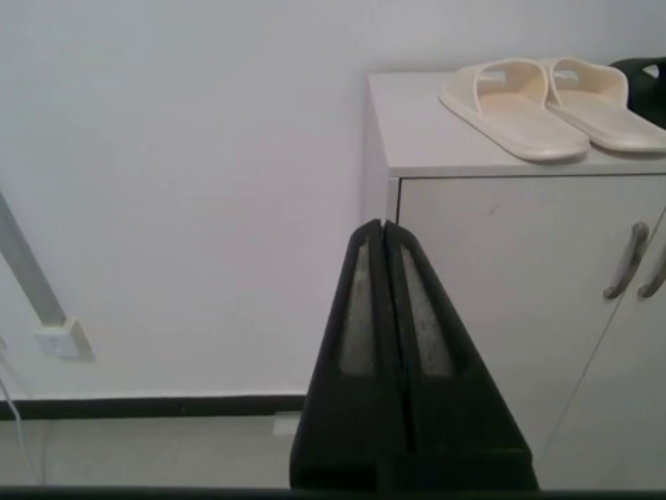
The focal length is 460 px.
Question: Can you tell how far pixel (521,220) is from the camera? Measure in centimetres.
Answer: 42.9 centimetres

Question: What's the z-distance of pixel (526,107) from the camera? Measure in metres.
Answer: 0.470 metres

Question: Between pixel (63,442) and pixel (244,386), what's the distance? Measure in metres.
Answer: 0.439 metres

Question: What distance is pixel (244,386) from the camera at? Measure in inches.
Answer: 40.7 inches

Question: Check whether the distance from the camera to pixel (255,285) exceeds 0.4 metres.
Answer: yes

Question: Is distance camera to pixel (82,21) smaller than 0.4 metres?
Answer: no

